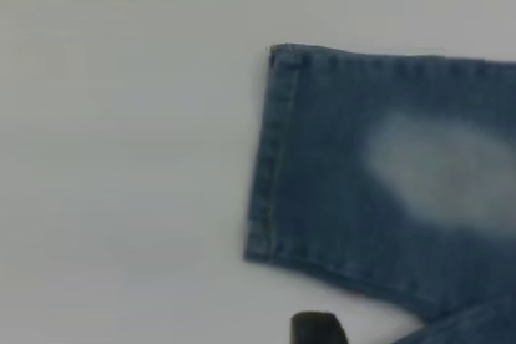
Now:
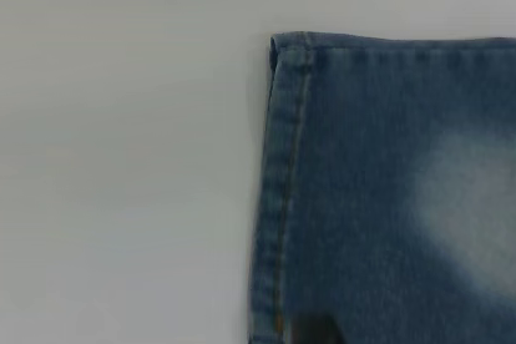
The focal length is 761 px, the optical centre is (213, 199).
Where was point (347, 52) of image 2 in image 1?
[323, 57]
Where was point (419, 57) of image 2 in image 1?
[375, 64]
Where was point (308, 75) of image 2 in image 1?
[296, 70]
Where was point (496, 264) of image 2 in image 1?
[424, 198]
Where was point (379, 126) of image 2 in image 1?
[345, 105]
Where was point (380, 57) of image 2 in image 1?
[347, 62]
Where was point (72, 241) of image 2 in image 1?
[124, 169]
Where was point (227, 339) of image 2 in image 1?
[231, 238]
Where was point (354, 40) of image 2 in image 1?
[330, 50]
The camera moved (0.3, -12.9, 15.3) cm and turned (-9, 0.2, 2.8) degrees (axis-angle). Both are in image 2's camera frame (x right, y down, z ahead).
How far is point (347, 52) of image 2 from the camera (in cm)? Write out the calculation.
Same point in image 1: (323, 57)
Lens distortion: small
Without the rotation = (323, 57) rotated by (9, -0.2, -2.8) degrees = (315, -77)
Shift in y = -77 - 52 = -129 px
Pixels from centre = -77 - 199 = -276 px
Depth = (focal length · move down - pixels from centre · move ahead) / shift = (761 · (-12.9) - (-276) · 15.3) / (-129) = (-9816.9 - (-4222.8)) / (-129) = -5594.1 / (-129) = 43.4 cm
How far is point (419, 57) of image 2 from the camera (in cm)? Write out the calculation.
Same point in image 1: (375, 64)
Lens distortion: small
Without the rotation = (375, 64) rotated by (9, -0.2, -2.8) degrees = (369, -72)
Shift in y = -72 - 57 = -129 px
Pixels from centre = -72 - 199 = -271 px
Depth = (focal length · move down - pixels from centre · move ahead) / shift = (761 · (-12.9) - (-271) · 15.3) / (-129) = (-9816.9 - (-4146.3)) / (-129) = -5670.6 / (-129) = 44.0 cm
